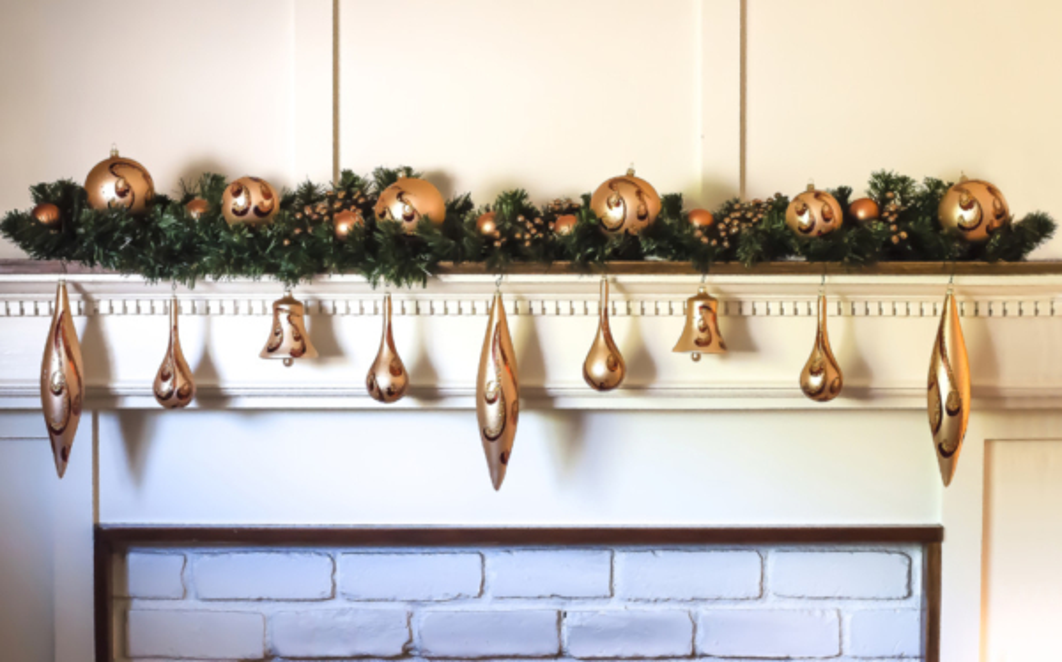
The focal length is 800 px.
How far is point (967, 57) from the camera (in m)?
1.128
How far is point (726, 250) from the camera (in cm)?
101.5
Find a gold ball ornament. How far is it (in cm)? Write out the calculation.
Position in the image: (974, 209)
Endpoints: (940, 206), (1009, 215)
Size in pixels = sqrt((1009 - 940)^2 + (215 - 206)^2) = 70 px
Real size ≈ 8.7 cm
Distance from the camera = focal length * real size / size in pixels = 800 * 8.7 / 70 = 99.4 cm
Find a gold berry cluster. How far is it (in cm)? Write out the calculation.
Position in the image: (735, 222)
Endpoints: (701, 241), (781, 195)
Size in pixels = sqrt((781 - 701)^2 + (241 - 195)^2) = 92 px
Real size ≈ 11.8 cm
Distance from the camera = focal length * real size / size in pixels = 800 * 11.8 / 92 = 102.6 cm
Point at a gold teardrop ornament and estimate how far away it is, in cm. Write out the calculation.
Position in the image: (62, 381)
Endpoints: (61, 477), (62, 282)
Size in pixels = sqrt((62 - 61)^2 + (477 - 282)^2) = 195 px
Real size ≈ 24.7 cm
Distance from the camera = focal length * real size / size in pixels = 800 * 24.7 / 195 = 101.3 cm
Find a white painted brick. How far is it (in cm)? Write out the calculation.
Position in the image: (687, 576)
Endpoints: (616, 576), (760, 576)
Size in pixels = 760 - 616 = 144 px
Real size ≈ 20.2 cm
Distance from the camera = focal length * real size / size in pixels = 800 * 20.2 / 144 = 112.2 cm
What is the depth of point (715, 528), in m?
1.098
